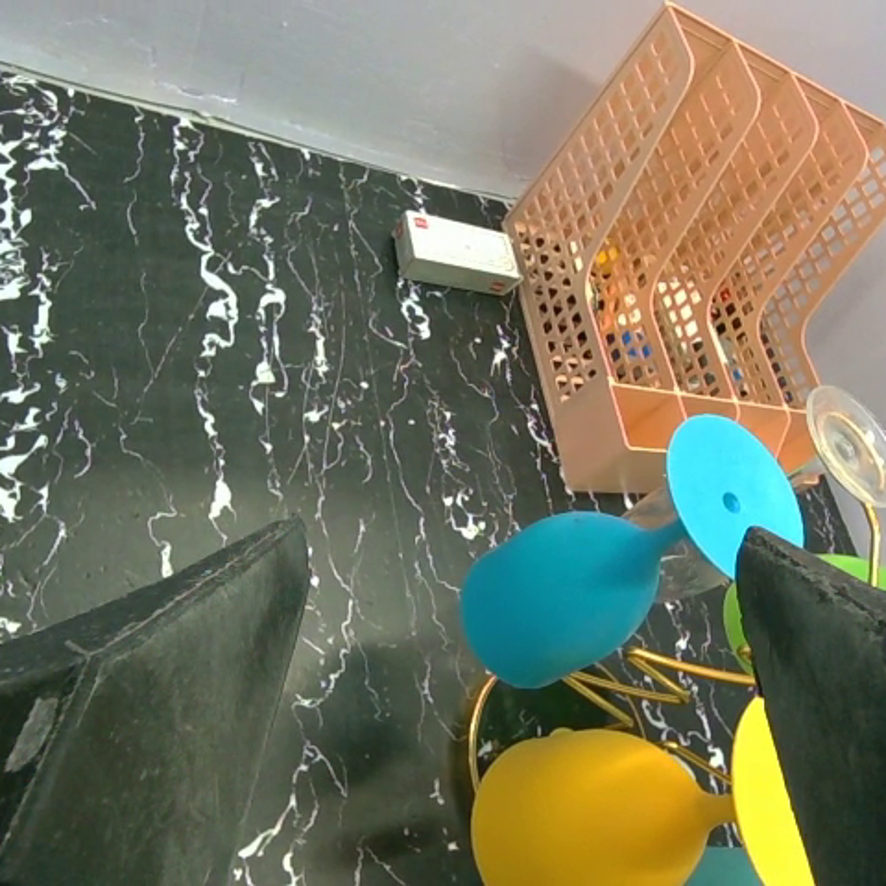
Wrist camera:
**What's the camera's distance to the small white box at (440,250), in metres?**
Approximately 0.662 m.

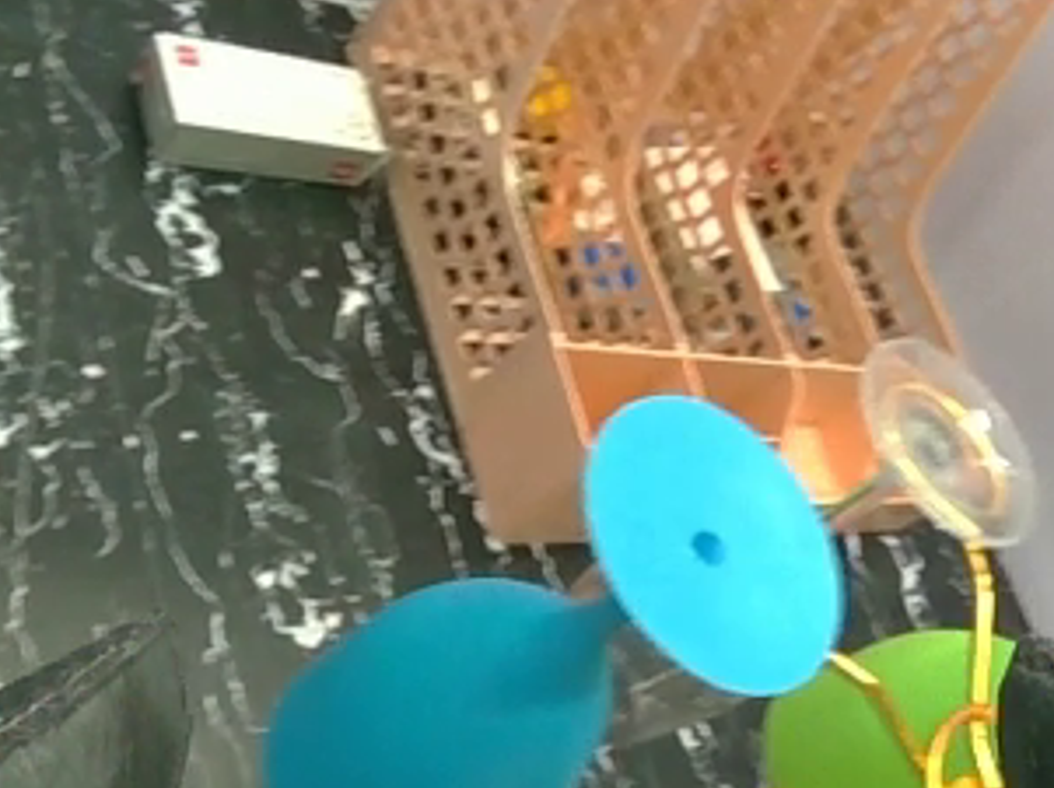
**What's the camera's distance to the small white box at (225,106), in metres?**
Approximately 0.664 m.

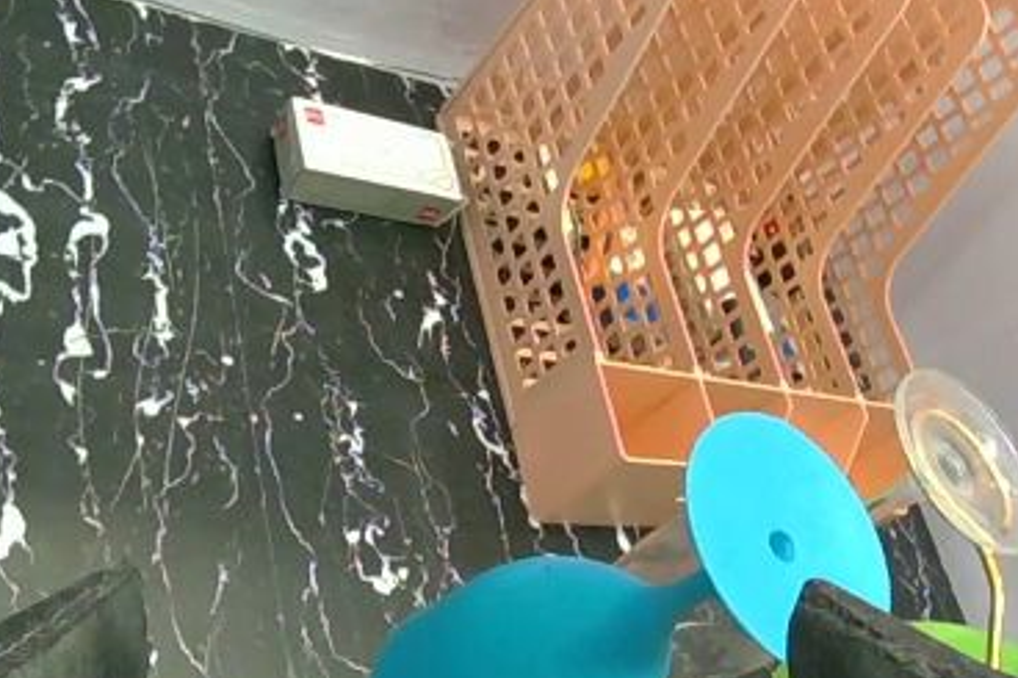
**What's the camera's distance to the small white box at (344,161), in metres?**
Approximately 0.657 m.

